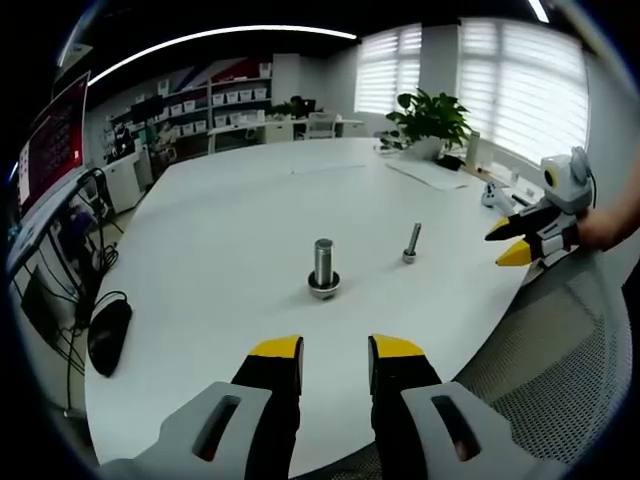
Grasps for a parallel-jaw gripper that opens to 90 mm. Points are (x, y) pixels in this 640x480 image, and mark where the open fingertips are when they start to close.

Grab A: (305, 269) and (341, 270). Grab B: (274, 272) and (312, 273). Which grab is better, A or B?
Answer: A

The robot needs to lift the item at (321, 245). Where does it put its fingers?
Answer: [[305, 267], [342, 269]]

